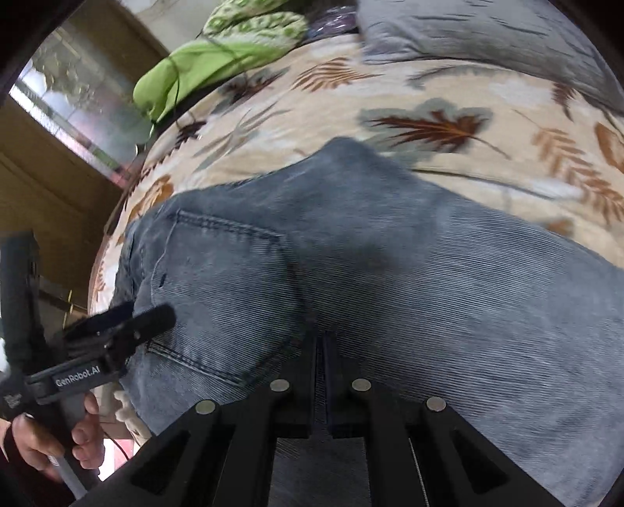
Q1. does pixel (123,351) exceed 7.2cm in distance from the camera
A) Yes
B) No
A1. A) Yes

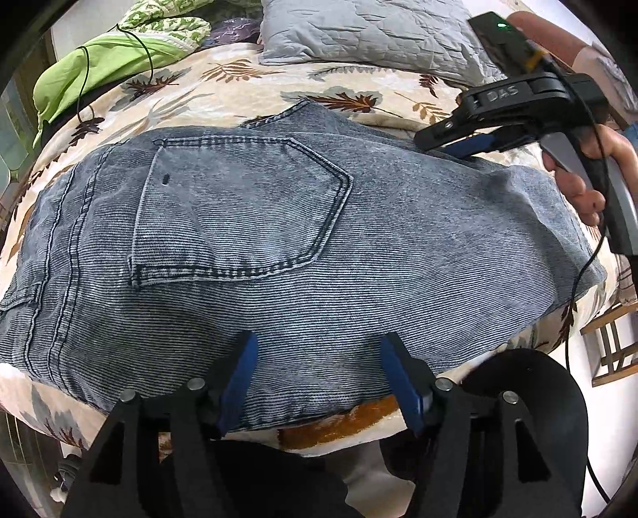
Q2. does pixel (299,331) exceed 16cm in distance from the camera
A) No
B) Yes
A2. A) No

